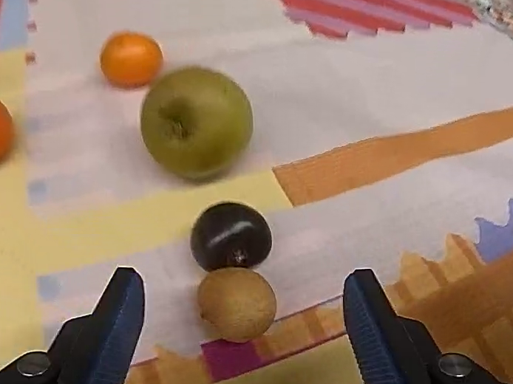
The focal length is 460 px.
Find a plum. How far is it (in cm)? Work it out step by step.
Pixel: (232, 235)
Opposite edges: (190, 239), (271, 232)
Size in the image = √((271 − 190)² + (239 − 232)²) = 81 px
Physical size ≈ 3.0 cm
Depth = focal length × physical size / size in the image = 460 × 3.0 / 81 = 17.0 cm
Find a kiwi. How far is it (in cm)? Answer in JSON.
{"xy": [236, 303], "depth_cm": 14.4}
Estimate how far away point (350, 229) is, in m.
0.194
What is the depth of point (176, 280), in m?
0.171
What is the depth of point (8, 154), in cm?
21.0
